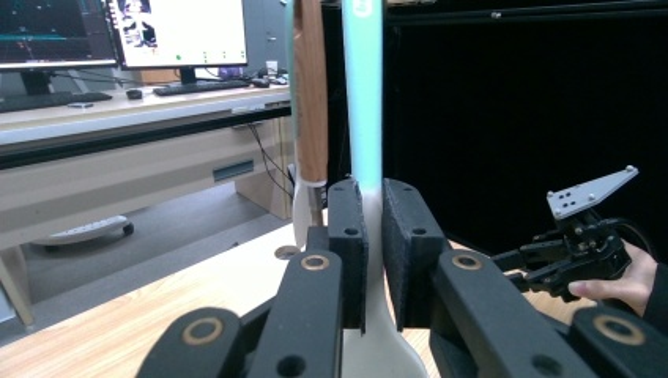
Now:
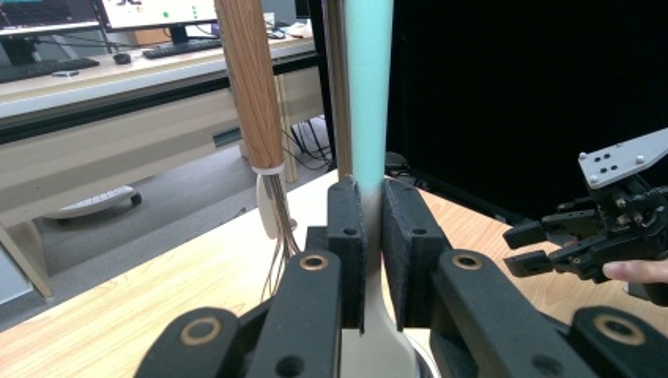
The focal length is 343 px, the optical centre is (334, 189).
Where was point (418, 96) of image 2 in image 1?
[409, 143]
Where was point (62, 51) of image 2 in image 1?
[74, 84]
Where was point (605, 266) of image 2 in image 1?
[570, 285]
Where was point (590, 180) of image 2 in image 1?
[554, 212]
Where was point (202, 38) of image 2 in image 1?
[209, 80]
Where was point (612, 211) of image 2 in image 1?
[574, 240]
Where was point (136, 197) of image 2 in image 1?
[128, 227]
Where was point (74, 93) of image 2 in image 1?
[88, 123]
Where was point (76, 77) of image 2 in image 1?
[90, 109]
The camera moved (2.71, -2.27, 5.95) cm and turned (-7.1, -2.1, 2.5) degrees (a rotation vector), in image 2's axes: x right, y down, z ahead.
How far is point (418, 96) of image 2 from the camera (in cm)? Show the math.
In image 1: (409, 143)
Lens distortion: small
Without the rotation = (409, 143) rotated by (7.1, 2.1, -2.5) degrees = (421, 95)
Shift in x = 421 − 418 = 3 px, too small to triangulate
Depth ≈ 126.6 cm
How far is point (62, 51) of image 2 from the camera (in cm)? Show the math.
In image 1: (74, 84)
Lens distortion: small
Without the rotation = (74, 84) rotated by (7.1, 2.1, -2.5) degrees = (77, 51)
Shift in x = 77 − 62 = 15 px
Pixels from centre = 77 − 334 = -257 px
Depth = (focal length × move right − pixels from centre × move ahead) ÷ shift = (343 × 2.71 − (-257) × 5.95) ÷ 15 = (929.53 − (-1529.15)) ÷ 15 = 2458.68 ÷ 15 = 163.9 cm
